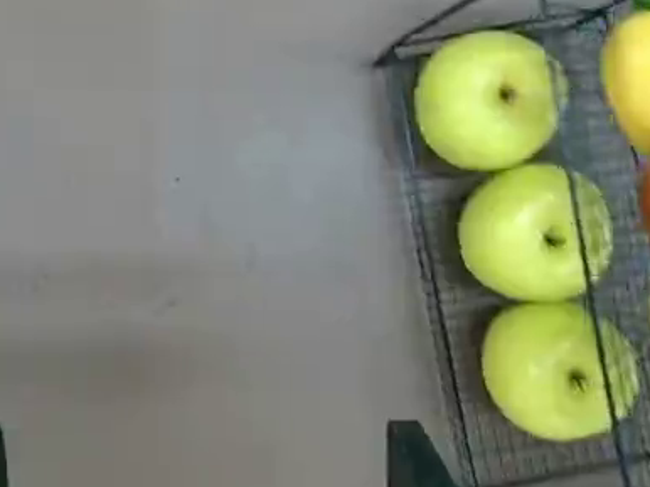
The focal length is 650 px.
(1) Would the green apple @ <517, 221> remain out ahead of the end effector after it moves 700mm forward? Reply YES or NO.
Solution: NO.
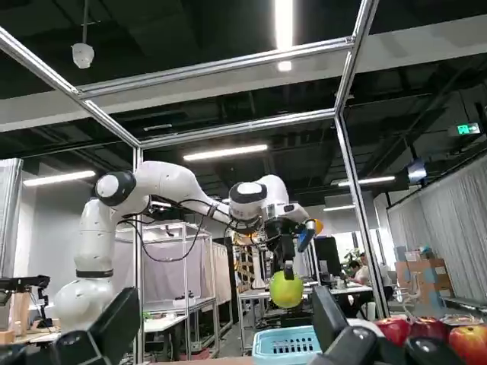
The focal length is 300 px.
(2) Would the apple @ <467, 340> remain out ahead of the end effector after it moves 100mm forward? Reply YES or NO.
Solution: YES.
